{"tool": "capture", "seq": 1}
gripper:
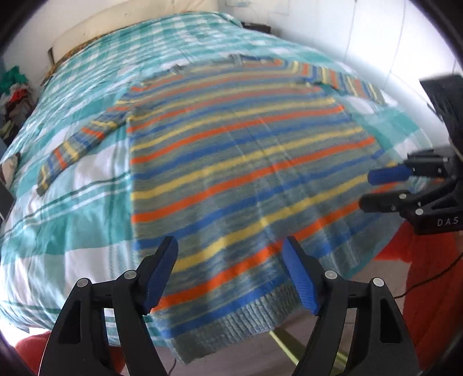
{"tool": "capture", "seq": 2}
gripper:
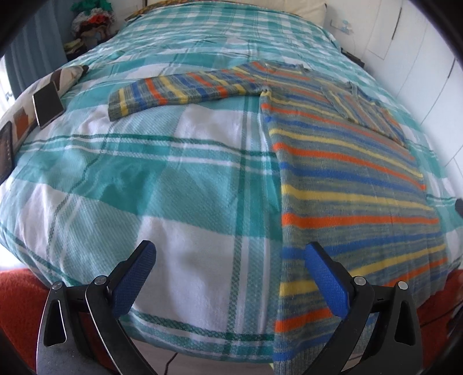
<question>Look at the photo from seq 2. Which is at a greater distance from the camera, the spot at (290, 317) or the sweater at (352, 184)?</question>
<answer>sweater at (352, 184)</answer>
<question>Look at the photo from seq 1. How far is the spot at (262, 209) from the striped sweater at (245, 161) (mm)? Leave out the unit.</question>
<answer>59</answer>
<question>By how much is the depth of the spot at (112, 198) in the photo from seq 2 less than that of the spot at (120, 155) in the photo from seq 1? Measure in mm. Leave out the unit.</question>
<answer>88</answer>
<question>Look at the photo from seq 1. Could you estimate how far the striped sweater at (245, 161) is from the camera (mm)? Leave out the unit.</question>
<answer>195</answer>
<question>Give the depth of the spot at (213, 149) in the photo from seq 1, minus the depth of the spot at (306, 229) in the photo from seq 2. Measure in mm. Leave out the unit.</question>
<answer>73</answer>
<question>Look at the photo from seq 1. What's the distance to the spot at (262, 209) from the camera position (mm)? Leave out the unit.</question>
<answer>164</answer>
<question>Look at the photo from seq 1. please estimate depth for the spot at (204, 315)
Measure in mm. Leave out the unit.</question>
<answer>116</answer>
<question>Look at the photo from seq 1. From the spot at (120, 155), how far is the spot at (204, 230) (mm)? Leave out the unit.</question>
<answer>174</answer>
